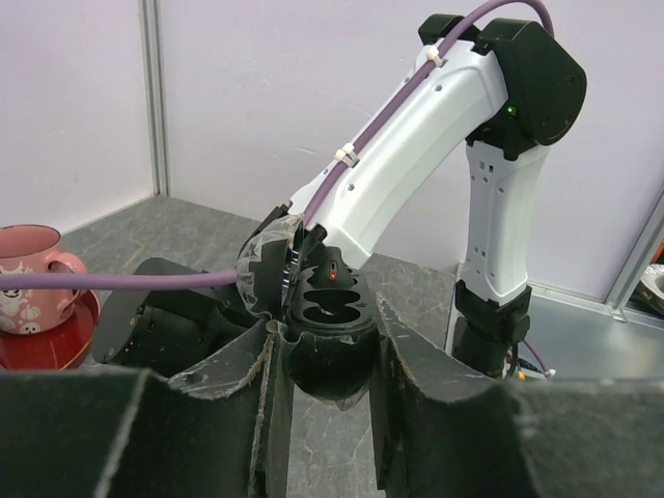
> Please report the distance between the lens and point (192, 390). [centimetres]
6.7 cm, roughly.
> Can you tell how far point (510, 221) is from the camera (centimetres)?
About 39.9 cm.
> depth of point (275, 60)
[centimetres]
The depth is 79.6 cm.
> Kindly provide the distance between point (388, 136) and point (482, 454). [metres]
Somewhere around 0.267 m.
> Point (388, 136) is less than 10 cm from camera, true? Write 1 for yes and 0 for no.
0
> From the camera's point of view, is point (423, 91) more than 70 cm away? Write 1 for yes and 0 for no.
0
